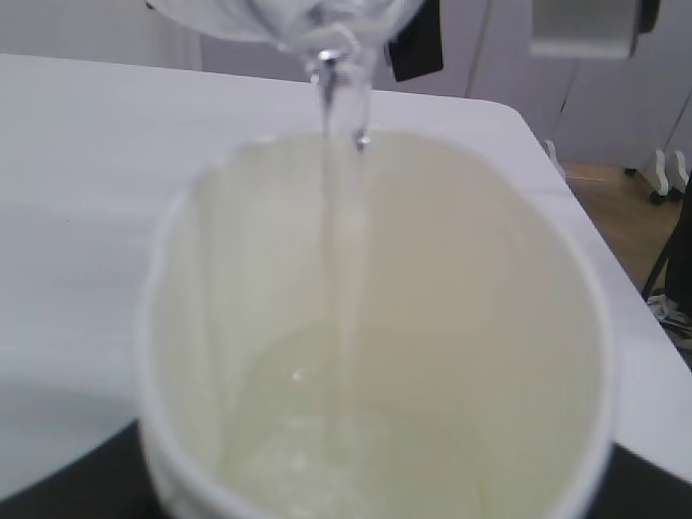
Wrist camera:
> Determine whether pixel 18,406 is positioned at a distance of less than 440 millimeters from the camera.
Yes
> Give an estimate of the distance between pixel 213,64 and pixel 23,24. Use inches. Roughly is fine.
About 29 inches
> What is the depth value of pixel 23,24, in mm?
About 675 millimeters
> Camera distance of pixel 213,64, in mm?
About 1380 millimeters
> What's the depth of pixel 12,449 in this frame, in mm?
About 175 millimeters
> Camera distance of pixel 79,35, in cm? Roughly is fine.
About 80 centimeters
